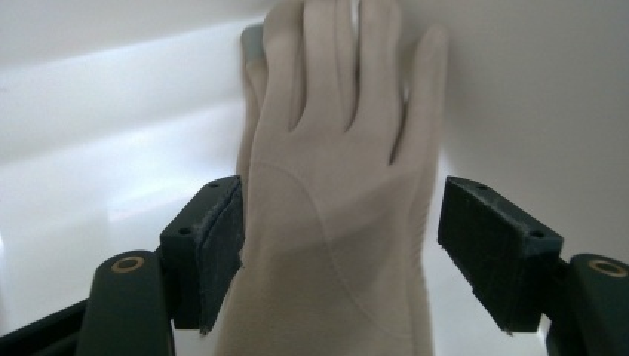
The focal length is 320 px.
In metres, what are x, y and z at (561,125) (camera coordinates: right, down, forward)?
(0.160, -0.034, 0.206)

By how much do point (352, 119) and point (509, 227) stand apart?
0.416ft

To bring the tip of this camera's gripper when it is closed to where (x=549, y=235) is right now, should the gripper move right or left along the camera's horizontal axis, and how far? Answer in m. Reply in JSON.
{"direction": "right", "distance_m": 0.042}

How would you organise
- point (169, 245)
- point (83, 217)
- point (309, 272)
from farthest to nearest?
point (83, 217)
point (309, 272)
point (169, 245)

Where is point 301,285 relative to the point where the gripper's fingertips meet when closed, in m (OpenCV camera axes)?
(-0.016, 0.043, 0.038)

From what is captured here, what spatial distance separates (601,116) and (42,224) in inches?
13.76

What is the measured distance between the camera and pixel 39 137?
0.178m

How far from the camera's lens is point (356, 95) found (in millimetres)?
195

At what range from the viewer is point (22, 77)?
0.181 m

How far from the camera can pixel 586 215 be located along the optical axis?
0.189 metres

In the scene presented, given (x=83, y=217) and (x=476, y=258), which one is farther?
(x=83, y=217)

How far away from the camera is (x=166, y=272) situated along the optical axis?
0.069 metres

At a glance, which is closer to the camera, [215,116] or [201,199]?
[201,199]

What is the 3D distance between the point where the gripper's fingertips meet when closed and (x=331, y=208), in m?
0.056

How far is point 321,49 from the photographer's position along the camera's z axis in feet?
0.636

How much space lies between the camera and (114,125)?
185mm

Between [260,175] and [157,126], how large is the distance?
7.2cm

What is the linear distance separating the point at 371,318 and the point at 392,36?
6.51 inches

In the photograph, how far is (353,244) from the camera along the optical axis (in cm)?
16.6

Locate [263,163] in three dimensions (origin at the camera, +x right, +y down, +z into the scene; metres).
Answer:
(-0.028, -0.008, 0.174)

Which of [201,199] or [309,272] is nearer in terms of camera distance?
[201,199]

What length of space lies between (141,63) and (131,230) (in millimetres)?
99

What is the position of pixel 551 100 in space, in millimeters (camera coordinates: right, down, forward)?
(157, -52, 212)

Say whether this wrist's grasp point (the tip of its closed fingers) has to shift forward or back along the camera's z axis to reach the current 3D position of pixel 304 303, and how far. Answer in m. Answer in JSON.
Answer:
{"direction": "forward", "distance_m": 0.034}

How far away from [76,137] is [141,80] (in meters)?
0.048

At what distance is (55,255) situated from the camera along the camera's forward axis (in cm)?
17.1

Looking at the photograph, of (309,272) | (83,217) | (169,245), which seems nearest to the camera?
(169,245)
